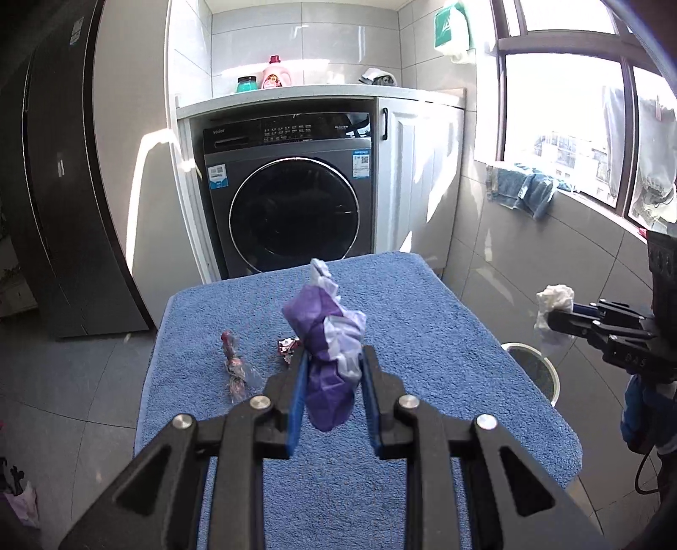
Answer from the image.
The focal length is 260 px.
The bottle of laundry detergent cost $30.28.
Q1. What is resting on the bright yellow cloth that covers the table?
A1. The cloth is blue rather than yellow, and some crumpled wrappers are resting on it.

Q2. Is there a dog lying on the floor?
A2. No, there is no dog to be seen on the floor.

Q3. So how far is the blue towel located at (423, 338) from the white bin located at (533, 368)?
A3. ~51.3 cm.

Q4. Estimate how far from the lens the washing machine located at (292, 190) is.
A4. ~84.6 cm.

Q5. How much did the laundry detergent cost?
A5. The laundry detergent cost $30.28.

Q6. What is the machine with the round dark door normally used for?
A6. Washing clothes

